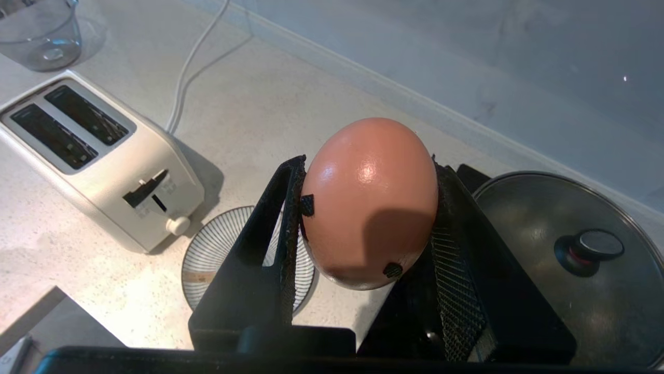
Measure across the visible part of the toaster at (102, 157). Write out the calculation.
True size: about 12.6 cm
Edge pixels: (68, 200), (139, 114)
Size in pixels = sqrt((139 - 68)^2 + (200 - 114)^2) = 112 px
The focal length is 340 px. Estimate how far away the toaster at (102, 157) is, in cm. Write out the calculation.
Depth = focal length * true size / size in pixels = 340 * 12.6 / 112 = 38.2 cm
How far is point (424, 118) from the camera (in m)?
0.66
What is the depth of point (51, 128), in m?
0.40
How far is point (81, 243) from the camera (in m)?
0.49
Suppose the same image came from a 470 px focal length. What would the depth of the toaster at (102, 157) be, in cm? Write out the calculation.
Depth = focal length * true size / size in pixels = 470 * 12.6 / 112 = 52.9 cm
